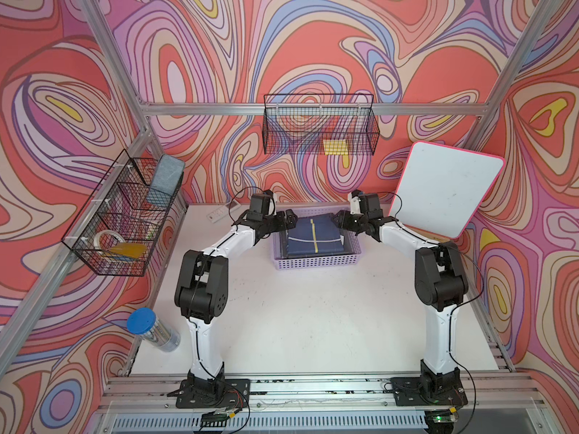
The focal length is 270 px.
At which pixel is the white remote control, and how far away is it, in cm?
(216, 215), 116.3 cm
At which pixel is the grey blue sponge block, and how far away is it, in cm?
(169, 171), 82.2 cm
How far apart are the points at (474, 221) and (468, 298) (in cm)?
28.5
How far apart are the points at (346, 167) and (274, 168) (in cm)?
30.4
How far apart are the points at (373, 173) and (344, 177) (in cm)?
12.8
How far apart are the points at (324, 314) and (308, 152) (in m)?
0.638
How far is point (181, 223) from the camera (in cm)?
121.1
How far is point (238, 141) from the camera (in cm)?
102.8
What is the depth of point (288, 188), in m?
1.203
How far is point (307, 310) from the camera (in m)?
0.912
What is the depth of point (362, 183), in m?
1.194
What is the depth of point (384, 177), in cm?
116.0
